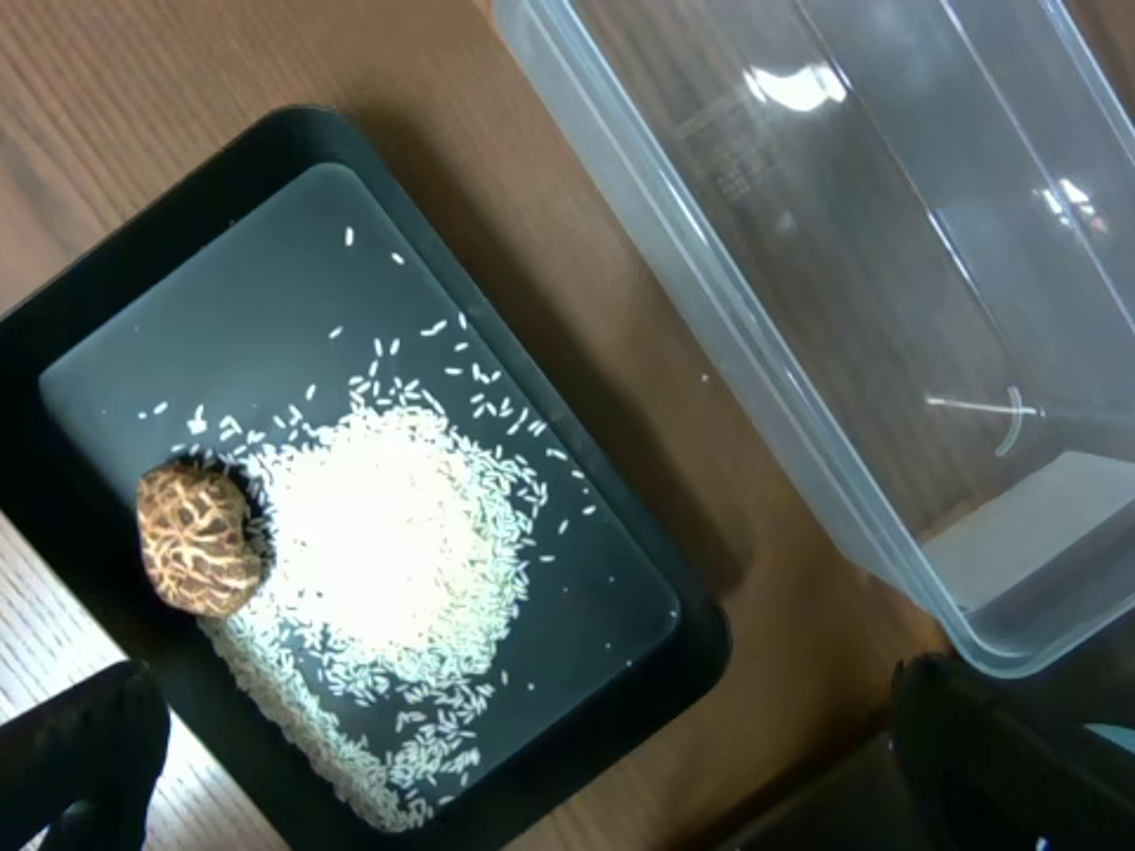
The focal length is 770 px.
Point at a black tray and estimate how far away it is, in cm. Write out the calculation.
Location: (102, 351)
Opposite edges: (113, 236), (550, 807)
Size in the image = √((550 − 113)² + (807 − 236)²) = 719 px
Actual size ≈ 28.5 cm
Depth = focal length × actual size ÷ size in the image = 770 × 28.5 ÷ 719 = 30.5 cm
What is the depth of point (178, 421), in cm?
31.5
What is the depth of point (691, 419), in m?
0.332
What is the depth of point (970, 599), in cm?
26.8
